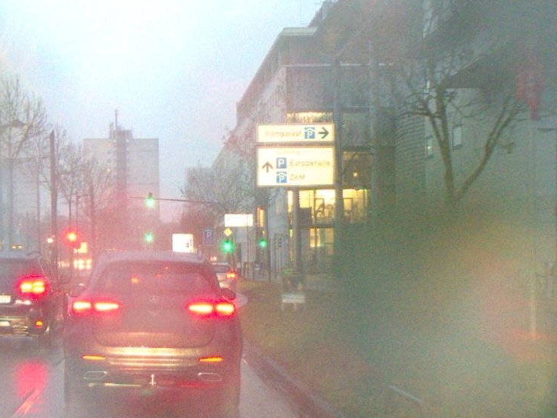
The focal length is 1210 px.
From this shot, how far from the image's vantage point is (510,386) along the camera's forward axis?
13.1 meters

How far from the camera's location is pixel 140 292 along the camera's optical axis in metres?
11.7

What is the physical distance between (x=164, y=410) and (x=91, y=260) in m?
1.56

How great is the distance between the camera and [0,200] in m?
20.0

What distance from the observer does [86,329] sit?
38.0ft

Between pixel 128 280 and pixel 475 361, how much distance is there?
5860 mm

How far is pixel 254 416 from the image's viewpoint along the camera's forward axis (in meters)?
11.7

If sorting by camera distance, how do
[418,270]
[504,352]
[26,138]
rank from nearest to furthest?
[504,352] < [418,270] < [26,138]

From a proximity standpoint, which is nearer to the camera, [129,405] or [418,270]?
[129,405]

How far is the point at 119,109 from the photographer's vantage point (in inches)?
1219

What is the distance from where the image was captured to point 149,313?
1171 centimetres

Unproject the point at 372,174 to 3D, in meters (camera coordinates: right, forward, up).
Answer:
(2.39, 31.47, 0.83)

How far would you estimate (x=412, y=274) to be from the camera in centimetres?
3134

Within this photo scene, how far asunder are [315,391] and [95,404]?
2.14m

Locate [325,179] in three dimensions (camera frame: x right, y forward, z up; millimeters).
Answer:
(1189, 31525, 723)

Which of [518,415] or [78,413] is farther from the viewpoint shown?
[78,413]

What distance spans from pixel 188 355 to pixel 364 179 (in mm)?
20105

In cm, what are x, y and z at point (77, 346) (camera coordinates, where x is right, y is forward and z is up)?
(-194, 1160, -127)

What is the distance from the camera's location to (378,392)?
486 inches

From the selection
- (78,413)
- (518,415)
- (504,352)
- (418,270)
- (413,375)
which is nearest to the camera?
(518,415)

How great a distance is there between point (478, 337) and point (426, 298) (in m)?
11.2

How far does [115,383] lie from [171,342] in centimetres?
66

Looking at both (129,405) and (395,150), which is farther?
(395,150)
